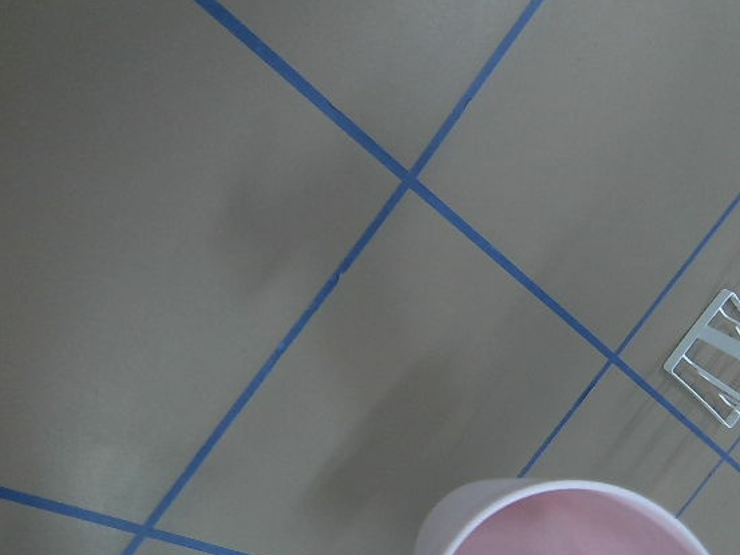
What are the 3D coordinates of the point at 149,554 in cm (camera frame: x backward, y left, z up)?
(-56.9, 20.4, -25.6)

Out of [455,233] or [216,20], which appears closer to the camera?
[216,20]

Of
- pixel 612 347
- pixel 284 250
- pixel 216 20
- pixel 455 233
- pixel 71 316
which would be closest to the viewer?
pixel 216 20

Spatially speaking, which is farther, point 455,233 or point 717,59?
point 717,59

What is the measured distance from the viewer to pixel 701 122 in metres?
0.68

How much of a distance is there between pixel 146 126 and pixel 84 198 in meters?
0.07

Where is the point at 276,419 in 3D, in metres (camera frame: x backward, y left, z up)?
(-0.577, 0.087, -0.132)

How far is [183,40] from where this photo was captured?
0.43 m

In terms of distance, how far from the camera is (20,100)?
40.3 cm

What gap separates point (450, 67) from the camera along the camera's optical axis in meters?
0.52

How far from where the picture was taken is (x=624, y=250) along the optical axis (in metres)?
0.70

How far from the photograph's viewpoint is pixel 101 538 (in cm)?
54.1

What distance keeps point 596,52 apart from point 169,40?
384 mm

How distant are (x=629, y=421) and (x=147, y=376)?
2.074ft

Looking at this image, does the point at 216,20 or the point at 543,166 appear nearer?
the point at 216,20

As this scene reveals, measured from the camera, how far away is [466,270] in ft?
2.01

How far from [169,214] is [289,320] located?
0.458 feet

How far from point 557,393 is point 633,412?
0.523 ft

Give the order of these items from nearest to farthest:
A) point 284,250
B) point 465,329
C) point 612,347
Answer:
point 284,250 → point 465,329 → point 612,347

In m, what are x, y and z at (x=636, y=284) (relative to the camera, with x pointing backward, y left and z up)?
(-0.733, -0.315, -0.008)

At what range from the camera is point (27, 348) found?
1.503 feet

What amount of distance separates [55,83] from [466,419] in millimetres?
507

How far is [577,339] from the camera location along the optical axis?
72.2cm
